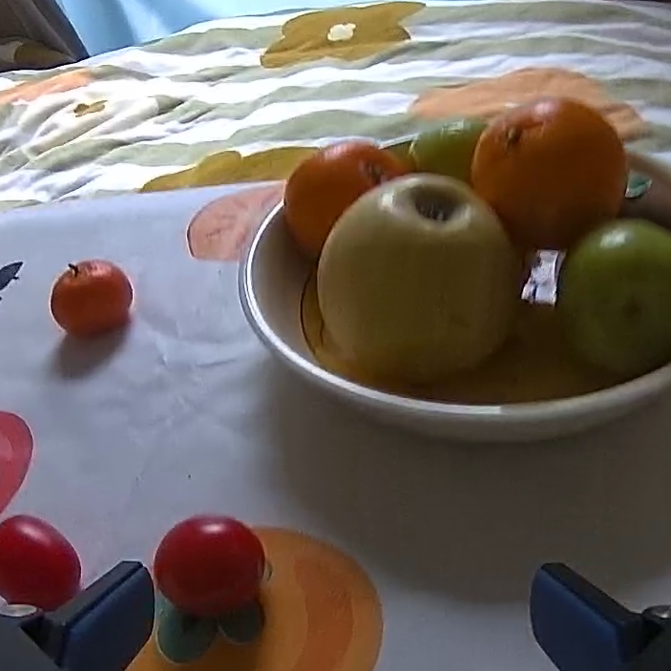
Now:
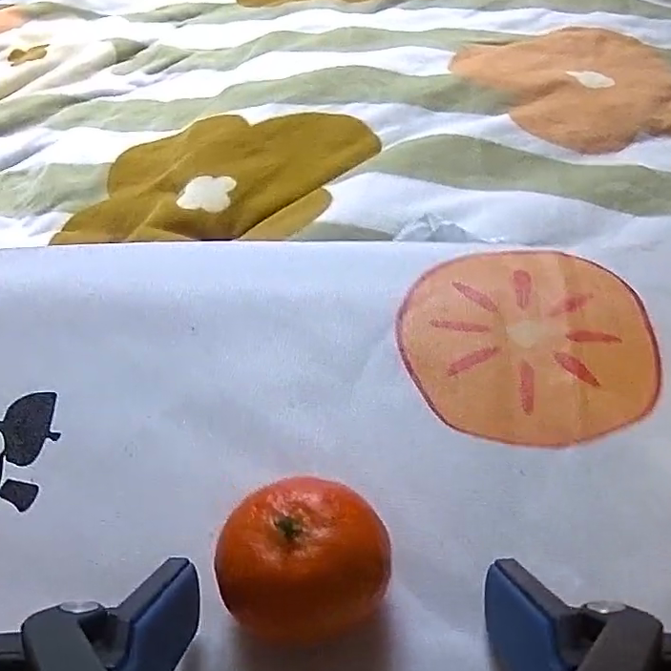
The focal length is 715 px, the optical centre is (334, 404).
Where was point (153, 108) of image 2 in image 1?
[179, 149]
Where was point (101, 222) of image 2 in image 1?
hidden
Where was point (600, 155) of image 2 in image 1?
hidden
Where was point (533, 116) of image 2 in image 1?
hidden
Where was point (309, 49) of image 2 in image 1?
[305, 99]
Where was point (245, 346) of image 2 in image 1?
[118, 235]
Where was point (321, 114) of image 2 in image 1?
[295, 147]
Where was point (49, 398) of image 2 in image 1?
[19, 264]
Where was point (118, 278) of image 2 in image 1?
[71, 213]
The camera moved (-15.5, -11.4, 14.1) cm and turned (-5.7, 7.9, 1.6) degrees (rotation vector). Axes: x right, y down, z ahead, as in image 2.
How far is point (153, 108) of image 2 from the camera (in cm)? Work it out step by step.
Same point in image 1: (179, 149)
Lens distortion: too large to triangulate
Estimated depth ≈ 72.0 cm
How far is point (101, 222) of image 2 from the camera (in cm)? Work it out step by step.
Same point in image 1: hidden, so can't triangulate
Estimated depth ≈ 60.4 cm
